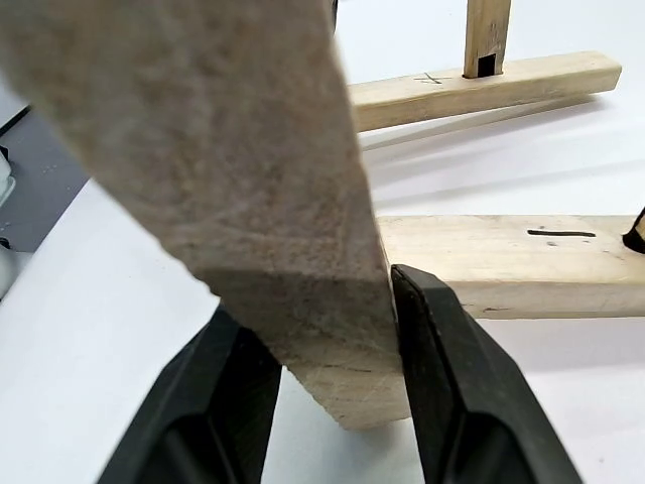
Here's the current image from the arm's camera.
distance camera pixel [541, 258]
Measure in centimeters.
About 12.2 cm.
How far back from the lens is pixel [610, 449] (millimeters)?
About 100 mm.
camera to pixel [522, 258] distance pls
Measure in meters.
About 0.123 m.
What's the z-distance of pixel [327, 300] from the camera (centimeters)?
About 6.1 cm.
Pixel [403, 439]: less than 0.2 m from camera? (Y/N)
Y.
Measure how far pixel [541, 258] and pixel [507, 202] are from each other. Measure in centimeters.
About 7.3 cm.
